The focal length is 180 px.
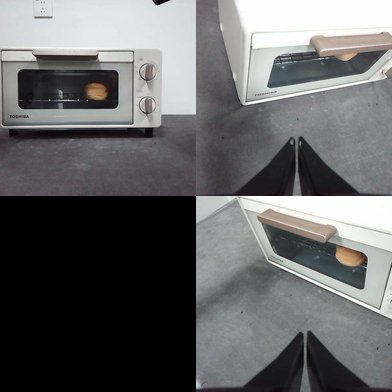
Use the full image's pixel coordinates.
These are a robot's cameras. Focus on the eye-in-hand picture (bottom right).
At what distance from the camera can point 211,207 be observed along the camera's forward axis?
786mm

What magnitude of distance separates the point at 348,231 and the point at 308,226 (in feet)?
0.19

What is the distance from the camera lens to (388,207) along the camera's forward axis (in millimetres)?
228

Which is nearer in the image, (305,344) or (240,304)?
(305,344)

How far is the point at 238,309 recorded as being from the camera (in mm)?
456

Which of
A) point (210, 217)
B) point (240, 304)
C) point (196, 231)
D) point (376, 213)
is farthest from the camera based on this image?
point (210, 217)

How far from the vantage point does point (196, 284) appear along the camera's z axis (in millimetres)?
545

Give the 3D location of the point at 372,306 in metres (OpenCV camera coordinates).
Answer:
(0.148, 0.024, 0.340)

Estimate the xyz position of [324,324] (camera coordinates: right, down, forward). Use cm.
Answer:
(6.4, 6.4, 38.0)

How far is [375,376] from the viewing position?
0.30m

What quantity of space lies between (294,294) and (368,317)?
176 mm

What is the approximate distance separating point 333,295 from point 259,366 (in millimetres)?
214

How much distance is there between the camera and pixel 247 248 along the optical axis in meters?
0.60

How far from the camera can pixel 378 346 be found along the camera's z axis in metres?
0.33

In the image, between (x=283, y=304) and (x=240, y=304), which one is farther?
(x=240, y=304)

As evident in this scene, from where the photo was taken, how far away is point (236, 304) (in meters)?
0.47

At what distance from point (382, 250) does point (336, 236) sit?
68 millimetres
